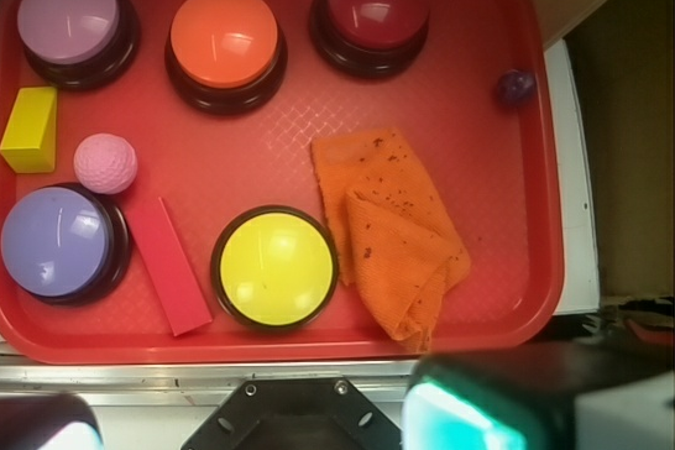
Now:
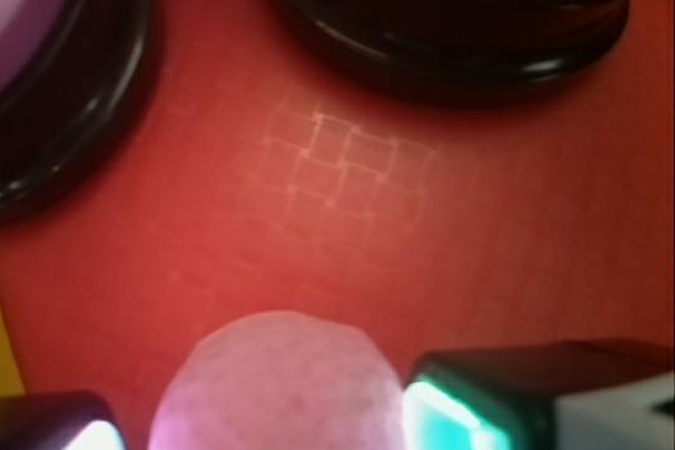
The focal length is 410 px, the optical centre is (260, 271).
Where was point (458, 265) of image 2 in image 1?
[182, 148]
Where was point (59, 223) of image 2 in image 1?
[87, 94]
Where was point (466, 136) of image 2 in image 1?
[201, 118]
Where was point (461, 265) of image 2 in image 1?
[183, 149]
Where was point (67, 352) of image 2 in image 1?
[74, 129]
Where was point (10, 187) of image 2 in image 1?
[79, 79]
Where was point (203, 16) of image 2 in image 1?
[151, 54]
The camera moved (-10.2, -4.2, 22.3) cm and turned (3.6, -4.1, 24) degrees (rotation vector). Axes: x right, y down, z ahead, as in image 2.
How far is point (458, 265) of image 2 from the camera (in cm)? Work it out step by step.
Match in image 1: (182, 148)
Lens distortion: small
With the camera's turn undone = (182, 148) rotated by (-3.6, 4.1, -24) degrees = (175, 211)
Shift in x = 175 − 458 = -283 px
Pixels from centre = 175 − 260 = -85 px
Depth = (focal length × move right − pixels from centre × move ahead) / shift = (410 × (-10.2) − (-85) × 22.3) / (-283) = (-4182 − (-1895.5)) / (-283) = -2286.5 / (-283) = 8.1 cm
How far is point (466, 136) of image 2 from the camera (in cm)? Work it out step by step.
Match in image 1: (201, 118)
Lens distortion: small
With the camera's turn undone = (201, 118) rotated by (-3.6, 4.1, -24) degrees = (181, 178)
Shift in x = 181 − 466 = -285 px
Pixels from centre = 181 − 260 = -79 px
Depth = (focal length × move right − pixels from centre × move ahead) / shift = (410 × (-10.2) − (-79) × 22.3) / (-285) = (-4182 − (-1761.7)) / (-285) = -2420.3 / (-285) = 8.5 cm
